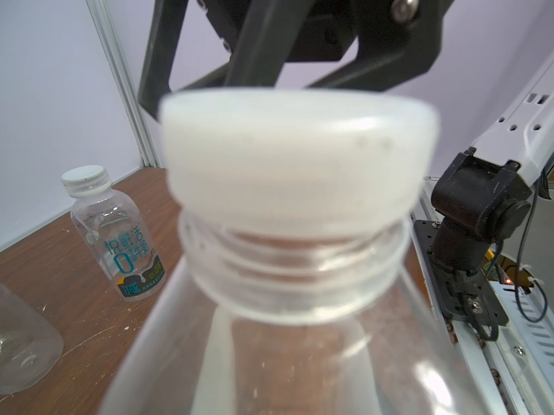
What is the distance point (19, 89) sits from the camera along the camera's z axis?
44.5 centimetres

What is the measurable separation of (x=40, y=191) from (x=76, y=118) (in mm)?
162

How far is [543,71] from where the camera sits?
243 mm

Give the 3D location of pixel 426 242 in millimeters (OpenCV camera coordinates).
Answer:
(239, 54, 361)

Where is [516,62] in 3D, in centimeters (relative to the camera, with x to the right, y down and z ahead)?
(42.9, -24.4, 42.3)

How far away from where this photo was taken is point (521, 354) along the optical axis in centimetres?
23.2

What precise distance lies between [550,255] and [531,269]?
0.186 ft

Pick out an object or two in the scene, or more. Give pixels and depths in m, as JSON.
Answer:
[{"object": "slim bottle", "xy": [116, 233], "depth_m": 0.265}, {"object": "flat white lid", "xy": [86, 177], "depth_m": 0.241}]

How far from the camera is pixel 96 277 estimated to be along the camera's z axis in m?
0.356

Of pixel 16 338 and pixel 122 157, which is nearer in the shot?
pixel 16 338

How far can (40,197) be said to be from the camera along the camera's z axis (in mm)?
485

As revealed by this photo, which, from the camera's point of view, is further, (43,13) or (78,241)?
(43,13)

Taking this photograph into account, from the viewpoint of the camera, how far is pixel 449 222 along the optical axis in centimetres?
29.1

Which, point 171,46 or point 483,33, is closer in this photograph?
point 171,46

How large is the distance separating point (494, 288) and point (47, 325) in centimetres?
55.0

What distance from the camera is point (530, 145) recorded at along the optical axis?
0.228 meters

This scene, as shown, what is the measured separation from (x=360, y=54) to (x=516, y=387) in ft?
1.073

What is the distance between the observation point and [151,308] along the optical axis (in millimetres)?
303
